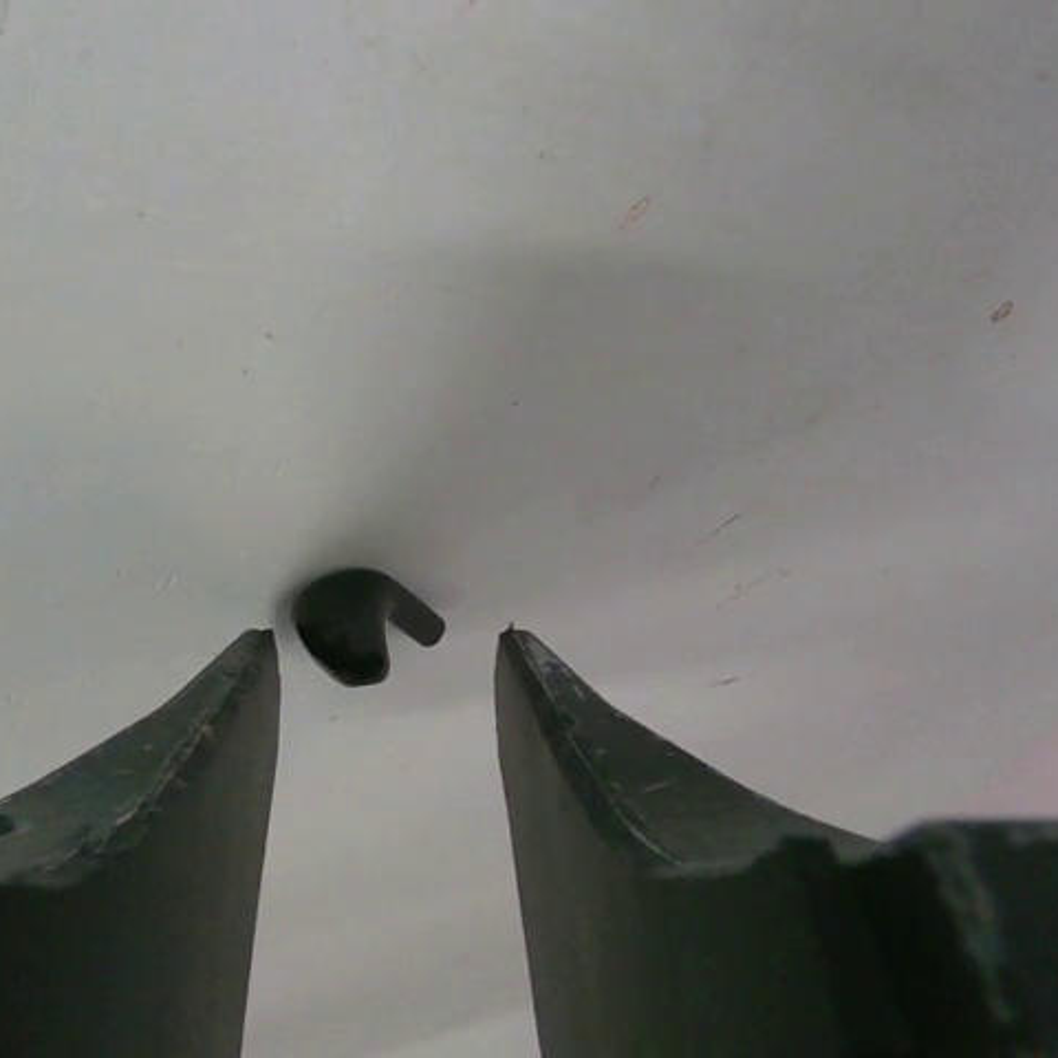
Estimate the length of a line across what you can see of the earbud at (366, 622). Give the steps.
Actual size ≈ 1.6 cm
Edges: (331, 572), (389, 655)
Size in pixels = √((389 − 331)² + (655 − 572)²) = 101 px
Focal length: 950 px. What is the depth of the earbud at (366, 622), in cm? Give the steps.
Distance from the camera = focal length × actual size ÷ size in pixels = 950 × 1.6 ÷ 101 = 15.0 cm
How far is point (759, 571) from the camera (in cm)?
20.0
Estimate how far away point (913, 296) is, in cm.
15.1
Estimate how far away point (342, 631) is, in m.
0.146
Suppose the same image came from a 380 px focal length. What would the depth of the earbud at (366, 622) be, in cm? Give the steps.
Distance from the camera = focal length × actual size ÷ size in pixels = 380 × 1.6 ÷ 101 = 6.0 cm
